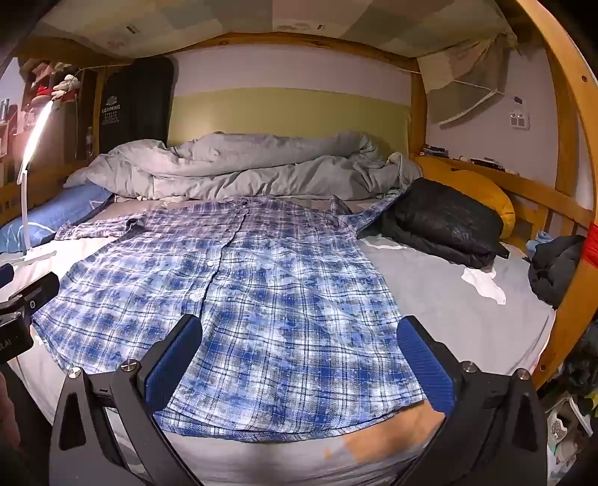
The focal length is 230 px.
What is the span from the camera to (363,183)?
948 mm

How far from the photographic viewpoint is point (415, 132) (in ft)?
3.830

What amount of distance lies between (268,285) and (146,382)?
10.87 inches

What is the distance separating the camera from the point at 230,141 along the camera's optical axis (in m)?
0.862

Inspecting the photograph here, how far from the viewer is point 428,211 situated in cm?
45.2

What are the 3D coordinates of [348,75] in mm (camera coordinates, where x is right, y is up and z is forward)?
(292, 1012, 1028)

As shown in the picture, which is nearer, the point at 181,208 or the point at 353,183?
the point at 181,208

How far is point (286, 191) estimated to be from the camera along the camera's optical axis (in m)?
0.870

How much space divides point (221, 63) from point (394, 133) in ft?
3.641

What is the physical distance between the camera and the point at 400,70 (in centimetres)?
100.9

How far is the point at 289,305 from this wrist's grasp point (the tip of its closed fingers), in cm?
16.7

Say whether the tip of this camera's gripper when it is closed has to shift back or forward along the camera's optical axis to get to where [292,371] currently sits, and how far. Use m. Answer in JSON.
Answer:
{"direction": "forward", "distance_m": 0.079}

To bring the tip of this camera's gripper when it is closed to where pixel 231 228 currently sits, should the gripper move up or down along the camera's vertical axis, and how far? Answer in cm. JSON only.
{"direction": "up", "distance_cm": 9.2}

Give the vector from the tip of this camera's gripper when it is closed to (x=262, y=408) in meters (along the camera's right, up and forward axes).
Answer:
(-0.033, -0.105, 0.041)

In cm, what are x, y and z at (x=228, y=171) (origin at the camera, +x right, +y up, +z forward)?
(-27.5, 31.6, 84.9)

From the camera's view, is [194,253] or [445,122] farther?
[445,122]

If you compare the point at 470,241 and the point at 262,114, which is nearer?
the point at 470,241

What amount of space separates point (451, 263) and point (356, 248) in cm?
21.7

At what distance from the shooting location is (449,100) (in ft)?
2.569

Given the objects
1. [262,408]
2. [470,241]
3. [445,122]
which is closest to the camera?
[262,408]

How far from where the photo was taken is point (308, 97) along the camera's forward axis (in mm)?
1074

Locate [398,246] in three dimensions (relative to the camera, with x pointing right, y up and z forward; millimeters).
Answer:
(231, 10, 494)

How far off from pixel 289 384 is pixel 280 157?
85.9 centimetres

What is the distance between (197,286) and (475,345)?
41.2 centimetres

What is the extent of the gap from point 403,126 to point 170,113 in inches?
55.24

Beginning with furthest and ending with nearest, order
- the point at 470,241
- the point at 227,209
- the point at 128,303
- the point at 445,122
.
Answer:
the point at 445,122 → the point at 227,209 → the point at 470,241 → the point at 128,303

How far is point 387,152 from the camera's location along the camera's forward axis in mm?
1249
